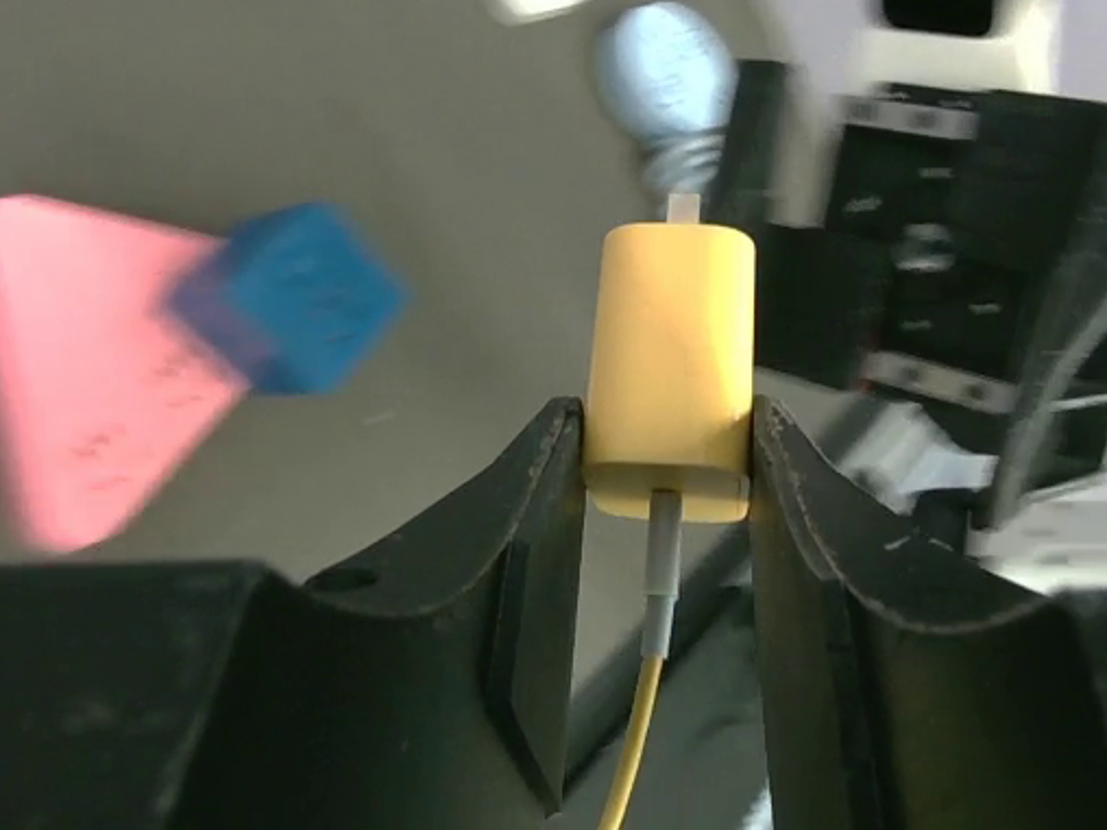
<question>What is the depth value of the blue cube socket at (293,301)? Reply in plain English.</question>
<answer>Close to 330 millimeters.</answer>
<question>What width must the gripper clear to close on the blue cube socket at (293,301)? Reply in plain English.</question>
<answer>75 millimeters or so.</answer>
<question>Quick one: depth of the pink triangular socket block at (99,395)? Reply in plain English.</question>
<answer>About 326 millimeters from the camera.</answer>
